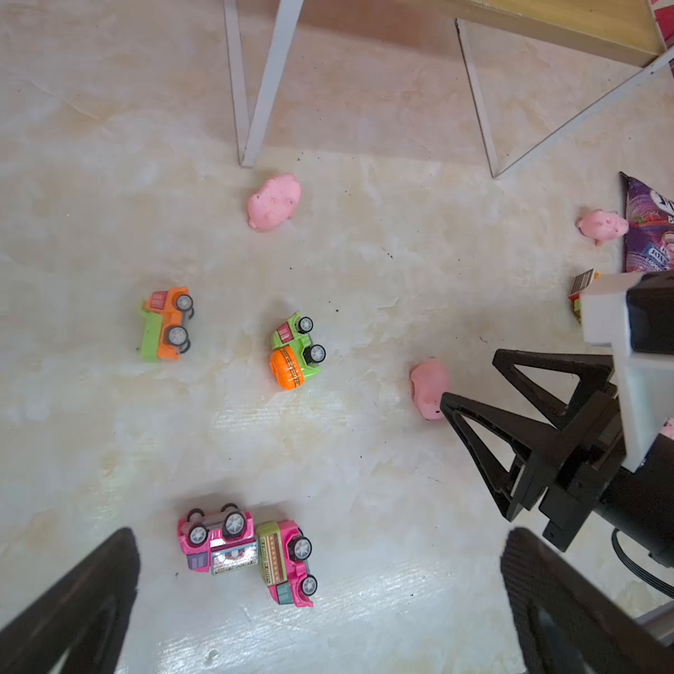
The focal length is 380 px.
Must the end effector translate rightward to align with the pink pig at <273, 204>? No
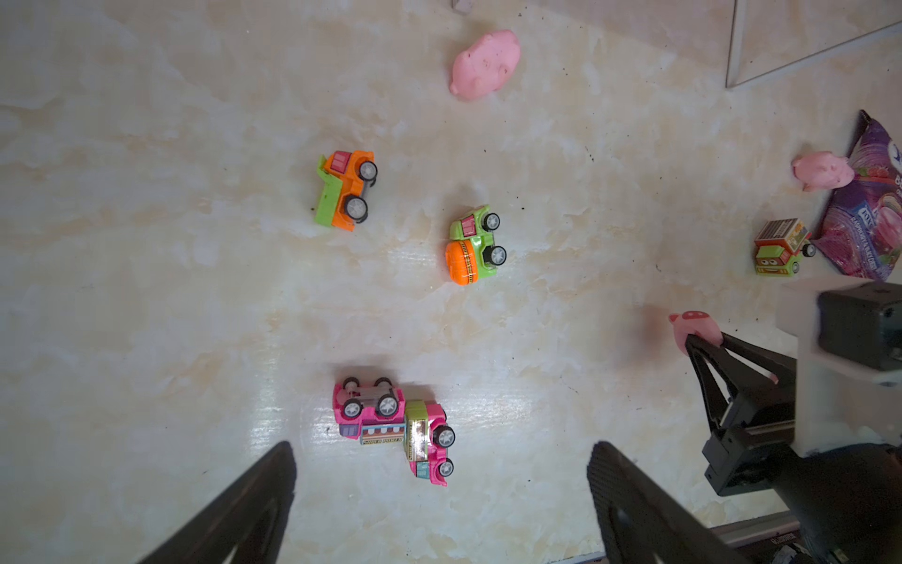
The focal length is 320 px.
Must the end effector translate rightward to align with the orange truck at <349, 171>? No
